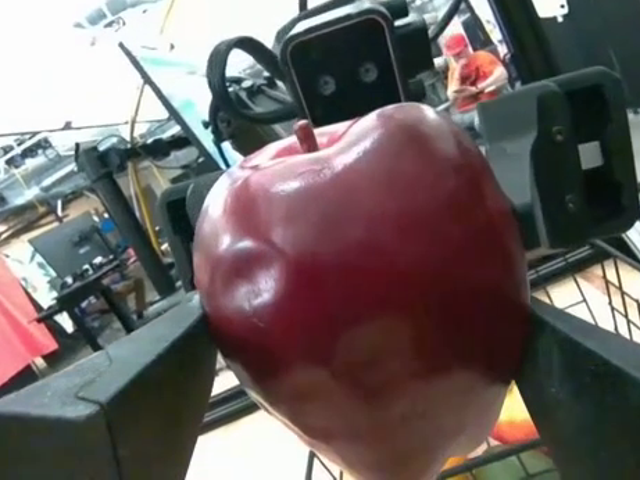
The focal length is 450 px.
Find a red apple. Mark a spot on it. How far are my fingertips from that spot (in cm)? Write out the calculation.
Where the fingertips would meet: at (364, 313), depth: about 11.0 cm
Red apple: at (361, 262), depth: about 7.8 cm
Forward = object depth - fingertip depth = 7.8 - 11.0 = -3.2 cm
Right of the fingertips: about -0.3 cm
Down from the fingertips: about -1.4 cm
Straight-line distance = sqrt(forward^2 + right^2 + down^2) = sqrt((-3.2)^2 + (-0.3)^2 + (-1.4)^2) = 3.5 cm
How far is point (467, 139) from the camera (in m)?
0.091
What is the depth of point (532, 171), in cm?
14.2
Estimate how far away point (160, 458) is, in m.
0.077
